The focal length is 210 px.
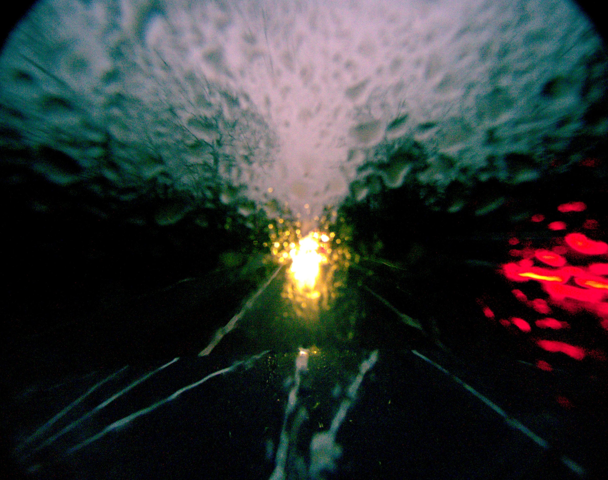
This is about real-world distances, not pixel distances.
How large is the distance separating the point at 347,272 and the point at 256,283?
15.5ft

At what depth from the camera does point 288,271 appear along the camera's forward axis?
11680mm

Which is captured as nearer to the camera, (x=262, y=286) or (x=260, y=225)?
(x=262, y=286)

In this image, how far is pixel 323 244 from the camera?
51.4 meters

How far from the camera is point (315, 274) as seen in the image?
10565mm

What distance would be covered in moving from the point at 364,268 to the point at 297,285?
5850mm

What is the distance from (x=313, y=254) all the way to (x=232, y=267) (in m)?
11.5

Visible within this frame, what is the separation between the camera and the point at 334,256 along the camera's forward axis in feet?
69.5

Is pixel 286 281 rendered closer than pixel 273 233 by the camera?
Yes

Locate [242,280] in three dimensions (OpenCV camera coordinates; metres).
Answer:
(-2.86, 1.73, 9.81)

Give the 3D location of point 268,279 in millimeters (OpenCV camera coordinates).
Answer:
(-1661, 1643, 9599)

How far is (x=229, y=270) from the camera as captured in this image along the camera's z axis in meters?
13.8

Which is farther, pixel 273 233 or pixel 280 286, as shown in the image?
pixel 273 233

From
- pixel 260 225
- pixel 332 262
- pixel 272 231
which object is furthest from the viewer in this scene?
pixel 272 231

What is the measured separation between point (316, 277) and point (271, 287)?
2.54 metres

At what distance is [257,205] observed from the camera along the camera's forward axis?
4587cm

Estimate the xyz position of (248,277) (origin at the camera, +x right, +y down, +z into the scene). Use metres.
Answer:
(-2.82, 1.73, 10.64)

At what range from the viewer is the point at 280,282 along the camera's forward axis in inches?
346

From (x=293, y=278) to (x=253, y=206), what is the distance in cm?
3974

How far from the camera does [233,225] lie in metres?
41.1

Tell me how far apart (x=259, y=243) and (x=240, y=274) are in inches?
1304

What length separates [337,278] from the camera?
924cm

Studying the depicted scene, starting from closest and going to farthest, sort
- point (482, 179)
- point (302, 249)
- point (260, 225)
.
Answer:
point (482, 179), point (302, 249), point (260, 225)
